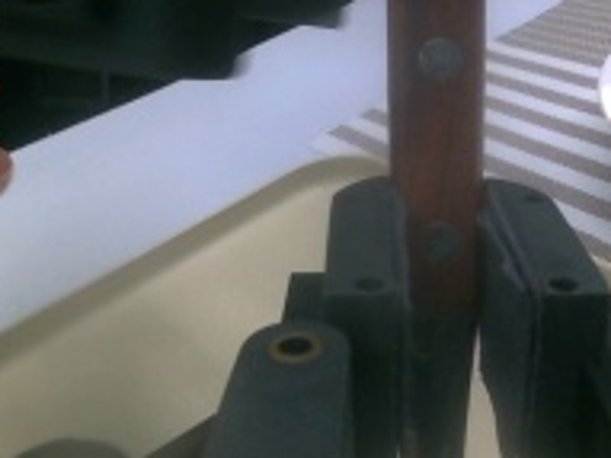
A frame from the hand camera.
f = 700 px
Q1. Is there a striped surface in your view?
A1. Yes, there is.

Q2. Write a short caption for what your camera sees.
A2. A dark gripper holds a brown, riveted handle above a cream tray.

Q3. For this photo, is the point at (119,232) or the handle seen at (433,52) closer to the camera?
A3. handle seen at (433,52)

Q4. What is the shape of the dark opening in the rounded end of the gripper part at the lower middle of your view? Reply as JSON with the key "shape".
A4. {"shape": "round"}

